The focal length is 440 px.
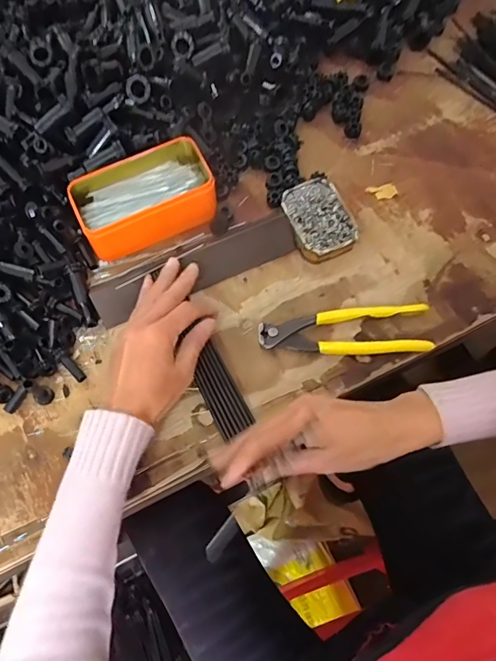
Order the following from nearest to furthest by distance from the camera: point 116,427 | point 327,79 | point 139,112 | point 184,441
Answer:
point 116,427
point 184,441
point 139,112
point 327,79

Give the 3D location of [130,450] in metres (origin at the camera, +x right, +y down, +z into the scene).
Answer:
(-0.096, 0.100, 0.348)

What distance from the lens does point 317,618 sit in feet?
3.05

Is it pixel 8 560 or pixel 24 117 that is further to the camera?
pixel 24 117

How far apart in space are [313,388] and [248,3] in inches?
18.39

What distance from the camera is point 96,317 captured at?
45.4cm

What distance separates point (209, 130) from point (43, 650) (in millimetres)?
518

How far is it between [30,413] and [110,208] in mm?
235

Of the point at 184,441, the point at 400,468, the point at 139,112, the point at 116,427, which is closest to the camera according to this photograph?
the point at 116,427

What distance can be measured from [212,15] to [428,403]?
48.9 centimetres

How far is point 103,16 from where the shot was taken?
629 mm

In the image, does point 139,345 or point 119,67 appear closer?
point 139,345

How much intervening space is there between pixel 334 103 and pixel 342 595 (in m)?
0.95

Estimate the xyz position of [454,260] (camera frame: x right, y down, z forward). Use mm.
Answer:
(213, -66, 481)

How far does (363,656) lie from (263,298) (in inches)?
14.71

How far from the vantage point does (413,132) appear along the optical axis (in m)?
0.56

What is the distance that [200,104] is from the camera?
0.54 m

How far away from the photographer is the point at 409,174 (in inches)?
20.88

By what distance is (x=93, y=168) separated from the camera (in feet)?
1.62

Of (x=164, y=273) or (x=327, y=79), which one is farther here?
(x=327, y=79)

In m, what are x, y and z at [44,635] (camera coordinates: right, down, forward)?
(-0.139, 0.209, 0.268)

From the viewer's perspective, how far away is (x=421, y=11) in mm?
610

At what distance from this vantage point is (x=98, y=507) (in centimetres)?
31.7
